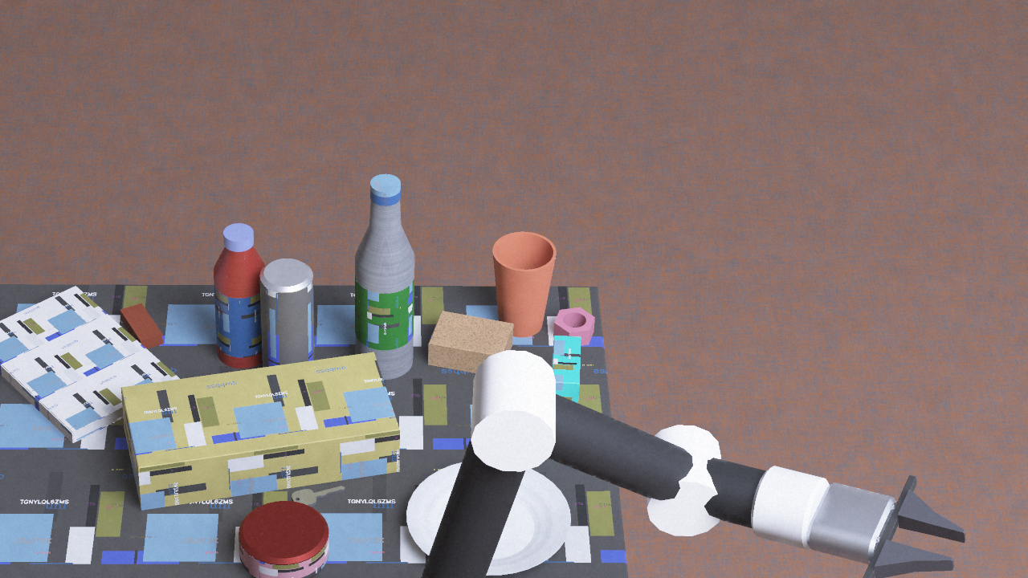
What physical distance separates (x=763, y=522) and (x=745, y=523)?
0.077ft

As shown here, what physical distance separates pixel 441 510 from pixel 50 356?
1.485 feet

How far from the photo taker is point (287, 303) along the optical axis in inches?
99.98

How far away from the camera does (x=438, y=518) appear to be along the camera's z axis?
8.102 feet

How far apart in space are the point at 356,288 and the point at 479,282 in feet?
3.817

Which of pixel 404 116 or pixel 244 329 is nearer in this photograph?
pixel 244 329

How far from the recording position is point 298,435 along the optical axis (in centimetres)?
247.7

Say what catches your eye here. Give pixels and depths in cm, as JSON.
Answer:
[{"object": "can", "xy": [283, 541], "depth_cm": 239.6}, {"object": "nut", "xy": [575, 324], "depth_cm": 270.6}]

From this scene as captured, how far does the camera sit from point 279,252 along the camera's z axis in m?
3.776

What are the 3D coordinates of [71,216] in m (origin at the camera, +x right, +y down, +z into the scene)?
(-0.662, -0.109, 3.824)

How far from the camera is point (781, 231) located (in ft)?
12.669

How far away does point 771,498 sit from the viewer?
2032 millimetres

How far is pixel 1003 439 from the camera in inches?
138.54

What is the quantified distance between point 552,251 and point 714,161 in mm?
1377

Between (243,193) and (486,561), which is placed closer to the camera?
(486,561)

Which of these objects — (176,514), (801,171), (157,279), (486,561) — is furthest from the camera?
(801,171)

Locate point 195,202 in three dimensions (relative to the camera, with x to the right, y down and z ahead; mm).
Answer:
(-481, -131, 3861)

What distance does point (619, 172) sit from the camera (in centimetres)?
396.2
